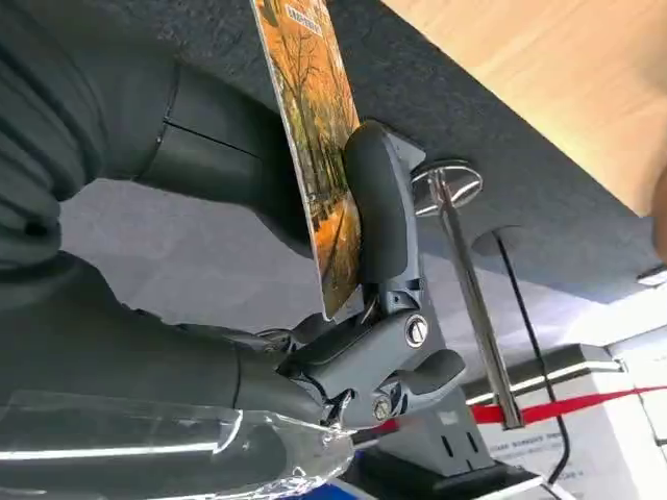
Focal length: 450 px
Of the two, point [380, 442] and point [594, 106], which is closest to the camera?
Point [594, 106] is closest.
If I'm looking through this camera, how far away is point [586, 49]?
That's 0.282 metres.
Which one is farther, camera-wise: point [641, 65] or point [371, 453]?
The more distant is point [371, 453].
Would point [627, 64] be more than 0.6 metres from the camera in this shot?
No.
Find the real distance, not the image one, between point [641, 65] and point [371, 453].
0.964 metres
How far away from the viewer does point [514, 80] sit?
It's 0.297 metres away.
